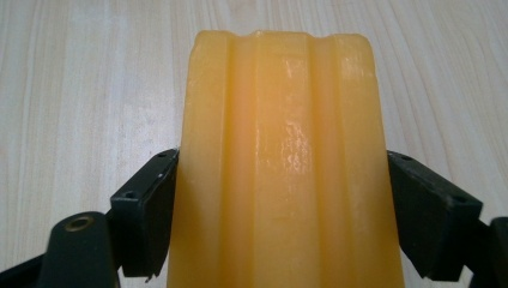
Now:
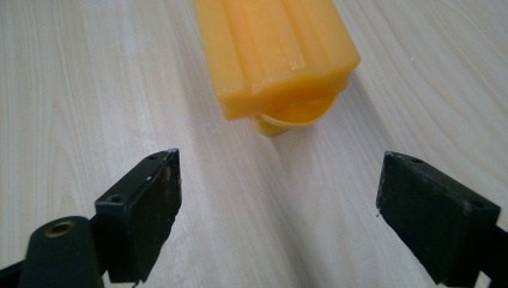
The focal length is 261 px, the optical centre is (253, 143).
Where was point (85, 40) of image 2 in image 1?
[62, 68]
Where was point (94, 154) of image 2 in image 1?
[31, 236]
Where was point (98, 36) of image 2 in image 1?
[80, 67]
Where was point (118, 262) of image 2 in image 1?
on the gripper
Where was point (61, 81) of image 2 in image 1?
[18, 118]
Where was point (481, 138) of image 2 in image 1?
out of view
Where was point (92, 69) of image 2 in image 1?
[61, 112]
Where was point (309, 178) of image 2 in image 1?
out of view
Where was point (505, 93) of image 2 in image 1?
out of view
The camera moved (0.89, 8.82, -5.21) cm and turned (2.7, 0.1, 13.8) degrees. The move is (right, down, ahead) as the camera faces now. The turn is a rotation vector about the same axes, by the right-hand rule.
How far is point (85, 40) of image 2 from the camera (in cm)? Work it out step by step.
Match in image 1: (62, 68)
Lens distortion: small
Corrected for the turn = (62, 68) rotated by (-2.7, -0.1, -13.8) degrees = (52, 128)
Shift in y = 128 − 40 = 88 px
Pixels from centre = 128 − 143 = -15 px
Depth = (focal length × move down − pixels from centre × move ahead) / shift = (261 × 8.82 − (-15) × (-5.21)) / 88 = (2302.02 − 78.15) / 88 = 2223.87 / 88 = 25.3 cm
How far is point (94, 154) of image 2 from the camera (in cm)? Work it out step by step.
Match in image 1: (31, 236)
Lens distortion: small
Corrected for the turn = (31, 236) rotated by (-2.7, -0.1, -13.8) degrees = (56, 302)
Shift in y = 302 − 154 = 148 px
Pixels from centre = 302 − 143 = 159 px
Depth = (focal length × move down − pixels from centre × move ahead) / shift = (261 × 8.82 − 159 × (-5.21)) / 148 = (2302.02 − (-828.39)) / 148 = 3130.41 / 148 = 21.2 cm
